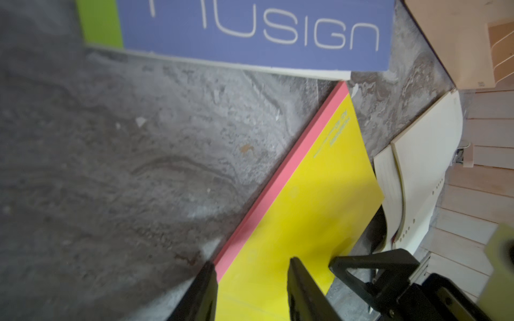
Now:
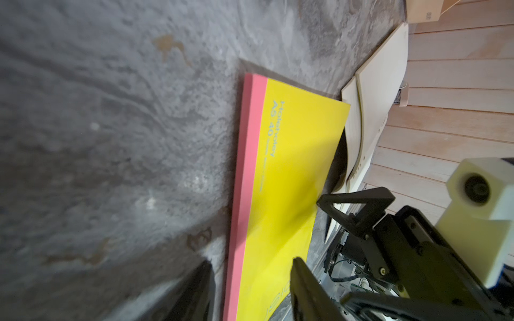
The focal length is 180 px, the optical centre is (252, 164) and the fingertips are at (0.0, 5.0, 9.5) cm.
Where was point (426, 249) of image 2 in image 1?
out of view
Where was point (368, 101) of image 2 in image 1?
[409, 165]
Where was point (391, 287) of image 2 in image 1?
out of view
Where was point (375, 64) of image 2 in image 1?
[414, 132]
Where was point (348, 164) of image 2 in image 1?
[388, 225]
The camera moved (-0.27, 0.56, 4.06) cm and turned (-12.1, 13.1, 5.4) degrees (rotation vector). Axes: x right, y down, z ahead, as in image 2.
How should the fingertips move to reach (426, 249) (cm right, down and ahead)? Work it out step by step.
Match in image 1: out of view, so can't triangulate
Depth ~ 15.3 cm
Right of the camera ~ 14.9 cm
Down from the camera ~ 6.8 cm
Offset = (right, down, depth) - fingertips = (14.9, 6.8, 15.3) - (0.0, 5.0, 9.5) = (14.9, 1.8, 5.8) cm
Would the fingertips close on that exact spot? no
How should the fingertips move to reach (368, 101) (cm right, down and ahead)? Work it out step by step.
Match in image 1: (409, 165)
Lens distortion: small
Corrected for the turn = (409, 165) rotated by (12.1, -13.1, -5.4) degrees = (349, 118)
Disparity in x = 349 - 368 = -19 px
Pixels from centre = 349 - 252 = 97 px
Depth = (focal length * move right - pixels from centre * move ahead) / disparity = (180 * (-0.27) - 97 * 4.06) / (-19) = (-48.6 - 393.82) / (-19) = -442.42 / (-19) = 23.3 cm
Right of the camera ~ 15.1 cm
Down from the camera ~ -7.6 cm
Offset = (right, down, depth) - fingertips = (15.1, -7.6, 23.3) - (0.0, 5.0, 9.5) = (15.1, -12.6, 13.8) cm
Would the fingertips close on that exact spot? no
